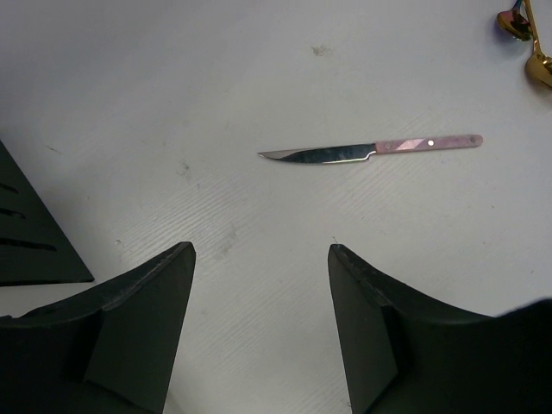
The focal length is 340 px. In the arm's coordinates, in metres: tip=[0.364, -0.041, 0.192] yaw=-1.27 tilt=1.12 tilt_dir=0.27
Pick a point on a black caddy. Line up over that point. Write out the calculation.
Black caddy: pixel (27, 234)
Where the gripper would land: (257, 274)
Error right in the picture ≈ -0.179 m
Error up in the picture ≈ 0.025 m
Picture right, in the arm's axes = (cos(yaw), sin(yaw)) = (cos(-1.27), sin(-1.27)) = (0.296, -0.955)
Picture up, in the arm's axes = (-sin(yaw), cos(yaw)) = (0.955, 0.296)
Move = error right * picture right + error up * picture up = -0.179 * (0.296, -0.955) + 0.025 * (0.955, 0.296) = (-0.029, 0.178) m
New position = tip + move = (0.364, -0.041) + (-0.029, 0.178) = (0.335, 0.137) m
Distance to move = sqrt((-0.029)^2 + 0.178^2) = 0.180 m
Lined up to begin with (within 0.02 m)? 0.180 >= 0.02, so no
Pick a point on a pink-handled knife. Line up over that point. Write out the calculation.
Pink-handled knife: pixel (372, 150)
Where the gripper would land: (257, 274)
Error right in the picture ≈ 0.117 m
Error up in the picture ≈ 0.126 m
Picture right, in the arm's axes = (cos(yaw), sin(yaw)) = (cos(-1.27), sin(-1.27)) = (0.296, -0.955)
Picture up, in the arm's axes = (-sin(yaw), cos(yaw)) = (0.955, 0.296)
Move = error right * picture right + error up * picture up = 0.117 * (0.296, -0.955) + 0.126 * (0.955, 0.296) = (0.155, -0.074) m
New position = tip + move = (0.364, -0.041) + (0.155, -0.074) = (0.519, -0.115) m
Distance to move = sqrt(0.155^2 + (-0.074)^2) = 0.172 m
Lined up to begin with (within 0.02 m)? 0.172 >= 0.02, so no
